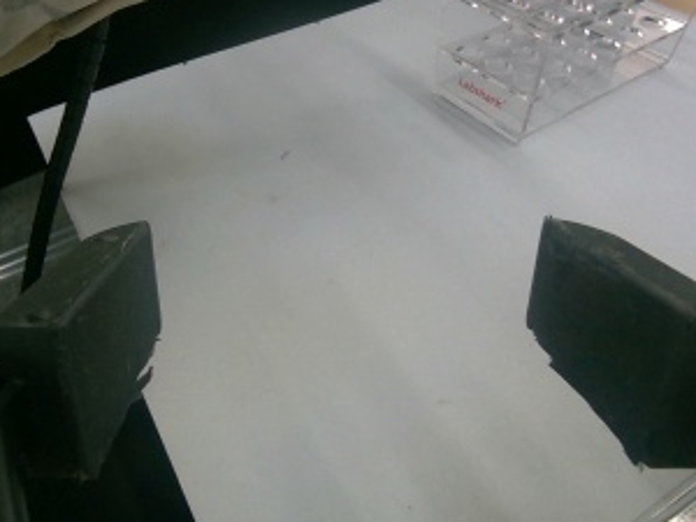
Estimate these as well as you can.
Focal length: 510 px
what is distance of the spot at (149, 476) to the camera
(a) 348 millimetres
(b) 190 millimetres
b
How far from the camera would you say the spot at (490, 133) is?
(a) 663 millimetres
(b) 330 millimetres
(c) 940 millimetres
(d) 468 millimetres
b
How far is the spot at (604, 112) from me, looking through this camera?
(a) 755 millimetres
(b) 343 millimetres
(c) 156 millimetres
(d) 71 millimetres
b
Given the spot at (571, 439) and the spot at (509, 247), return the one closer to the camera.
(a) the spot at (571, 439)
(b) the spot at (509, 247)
a
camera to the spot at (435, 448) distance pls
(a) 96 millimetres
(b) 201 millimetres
b
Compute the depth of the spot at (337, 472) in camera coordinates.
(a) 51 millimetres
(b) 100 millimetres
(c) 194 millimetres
c
